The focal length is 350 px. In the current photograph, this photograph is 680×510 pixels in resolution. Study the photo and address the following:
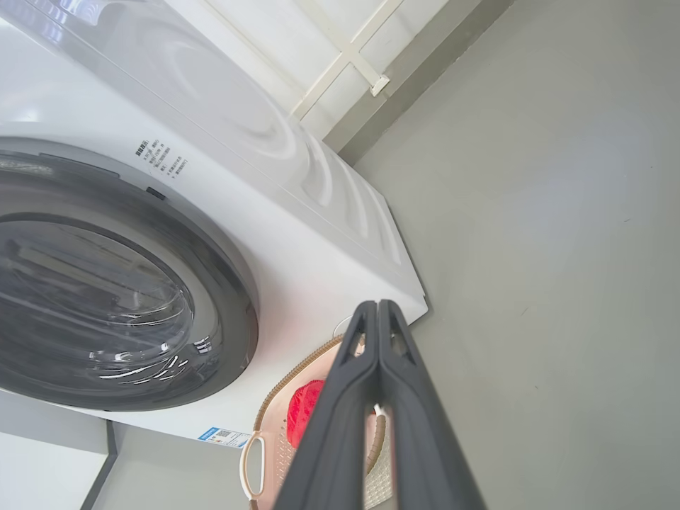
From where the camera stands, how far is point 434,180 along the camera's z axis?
779mm

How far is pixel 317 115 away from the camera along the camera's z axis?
46.56 inches

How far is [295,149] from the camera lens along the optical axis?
1.970 feet

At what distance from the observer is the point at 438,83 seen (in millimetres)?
1037

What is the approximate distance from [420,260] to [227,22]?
2.918ft

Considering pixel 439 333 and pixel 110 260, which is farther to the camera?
pixel 439 333

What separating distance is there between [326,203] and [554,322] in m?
0.359

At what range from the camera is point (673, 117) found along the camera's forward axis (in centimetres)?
41.7

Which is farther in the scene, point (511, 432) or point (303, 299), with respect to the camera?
point (303, 299)

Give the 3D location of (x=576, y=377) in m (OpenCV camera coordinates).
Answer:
(0.263, 0.137, 0.359)

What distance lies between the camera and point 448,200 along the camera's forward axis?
0.709 metres

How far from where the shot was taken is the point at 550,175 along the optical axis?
1.757 feet

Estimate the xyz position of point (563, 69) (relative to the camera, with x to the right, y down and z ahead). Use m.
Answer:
(0.443, -0.370, 0.640)

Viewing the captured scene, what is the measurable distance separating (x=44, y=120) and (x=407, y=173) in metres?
0.717

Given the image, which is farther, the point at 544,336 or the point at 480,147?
the point at 480,147

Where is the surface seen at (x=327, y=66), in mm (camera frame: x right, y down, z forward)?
(-38, -585, 1073)

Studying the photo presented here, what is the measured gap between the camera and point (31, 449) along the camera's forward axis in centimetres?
129.6

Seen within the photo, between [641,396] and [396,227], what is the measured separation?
1.825 ft

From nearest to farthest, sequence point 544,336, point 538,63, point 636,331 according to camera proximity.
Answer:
point 636,331 < point 544,336 < point 538,63

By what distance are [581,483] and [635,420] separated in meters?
0.080

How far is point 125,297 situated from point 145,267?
0.251ft

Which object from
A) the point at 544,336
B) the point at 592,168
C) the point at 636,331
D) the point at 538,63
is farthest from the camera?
the point at 538,63

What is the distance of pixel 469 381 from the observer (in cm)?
46.2
